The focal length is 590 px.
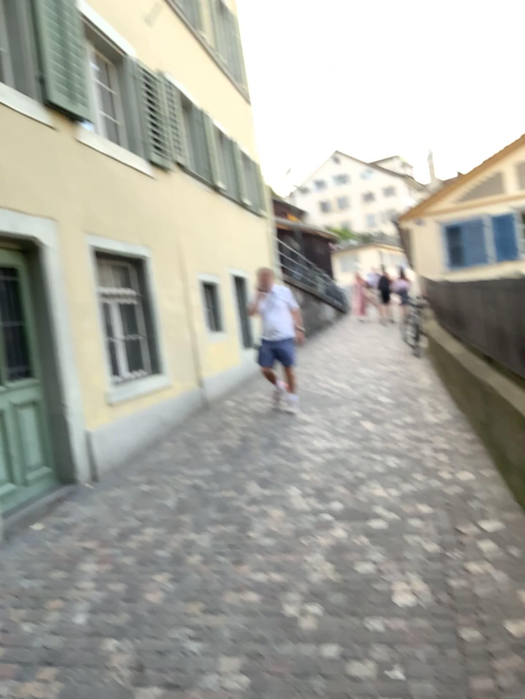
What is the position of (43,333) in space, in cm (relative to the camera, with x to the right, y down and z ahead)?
(-183, -12, 489)

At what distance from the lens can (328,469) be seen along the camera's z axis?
15.6ft

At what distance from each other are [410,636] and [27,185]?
173 inches

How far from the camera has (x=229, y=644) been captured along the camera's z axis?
2.52m

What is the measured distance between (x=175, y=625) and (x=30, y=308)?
300cm

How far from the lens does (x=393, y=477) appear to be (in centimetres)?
436

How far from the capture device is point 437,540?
3254 mm

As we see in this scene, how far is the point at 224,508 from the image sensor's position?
4.21m

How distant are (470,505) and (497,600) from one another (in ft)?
3.54

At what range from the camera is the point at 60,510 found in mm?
4449

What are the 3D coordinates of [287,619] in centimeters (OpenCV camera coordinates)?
(11, 124, 266)

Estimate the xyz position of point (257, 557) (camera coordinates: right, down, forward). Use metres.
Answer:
(-0.04, 1.20, 3.37)

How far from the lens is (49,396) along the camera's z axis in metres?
4.90

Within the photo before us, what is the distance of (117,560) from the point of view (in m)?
3.53

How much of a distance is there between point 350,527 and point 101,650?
1.62m

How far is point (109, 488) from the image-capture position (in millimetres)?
4895

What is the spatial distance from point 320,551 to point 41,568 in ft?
5.44
